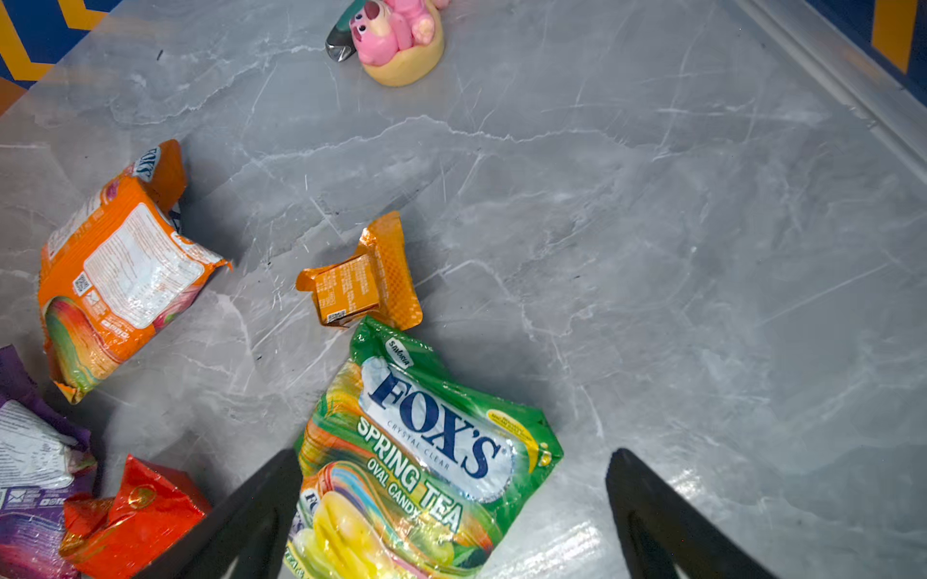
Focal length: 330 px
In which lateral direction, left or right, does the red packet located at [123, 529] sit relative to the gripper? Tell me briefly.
It's left for the red packet located at [123, 529].
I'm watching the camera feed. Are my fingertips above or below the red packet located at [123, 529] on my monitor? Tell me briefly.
In the photo, the fingertips are above the red packet located at [123, 529].
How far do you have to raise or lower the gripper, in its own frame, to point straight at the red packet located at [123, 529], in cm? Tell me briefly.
Should be 12.3 cm down.
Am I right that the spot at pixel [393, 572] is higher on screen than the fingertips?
No.
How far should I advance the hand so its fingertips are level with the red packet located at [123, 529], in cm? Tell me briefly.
Looks like 5.0 cm.
